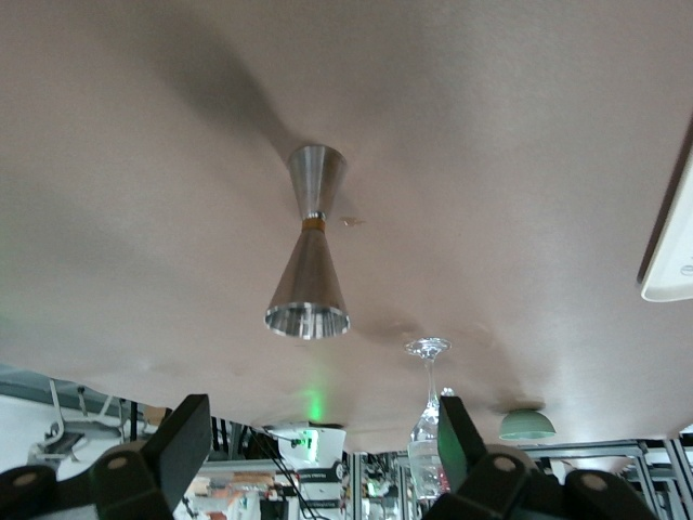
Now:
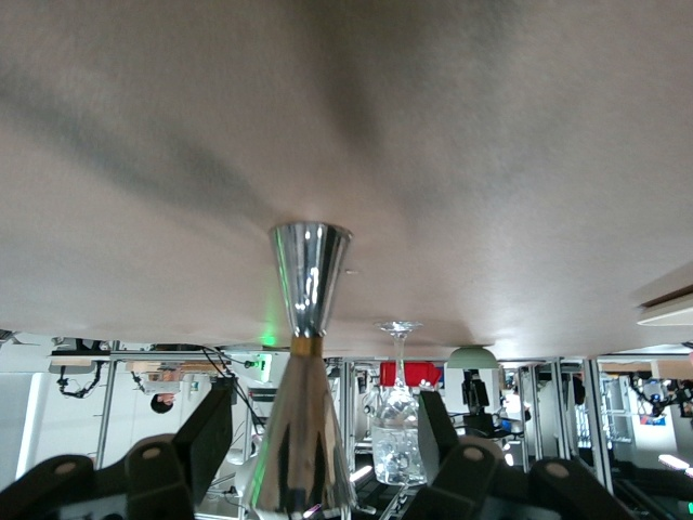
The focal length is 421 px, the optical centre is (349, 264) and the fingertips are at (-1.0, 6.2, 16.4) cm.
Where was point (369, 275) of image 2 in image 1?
[375, 231]
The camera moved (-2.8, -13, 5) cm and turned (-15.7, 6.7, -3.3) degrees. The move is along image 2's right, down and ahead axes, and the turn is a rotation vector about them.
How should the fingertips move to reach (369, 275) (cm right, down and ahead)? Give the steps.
In image 1: (375, 231)
Lens distortion: small
Corrected for the turn = (375, 231) rotated by (15.7, -6.7, 3.3) degrees = (331, 109)
Disparity in y = 109 − 275 = -166 px
Pixels from centre = 109 − 264 = -155 px
Depth = (focal length × move down − pixels from centre × move ahead) / disparity = (421 × (-13) − (-155) × 5) / (-166) = (-5473 − (-775)) / (-166) = -4698 / (-166) = 28.3 cm
Right of the camera = (x − centre x) × depth / focal length = (369 − 349) × 28.3 / 421 = 1.3 cm
Down from the camera = (y − centre y) × depth / focal length = (275 − 264) × 28.3 / 421 = 0.7 cm
Offset = (right, down, depth) − fingertips = (1.3, 0.7, 28.3) − (-1.0, 6.2, 16.4) = (2.3, -5.5, 11.9) cm
Between the fingers? no
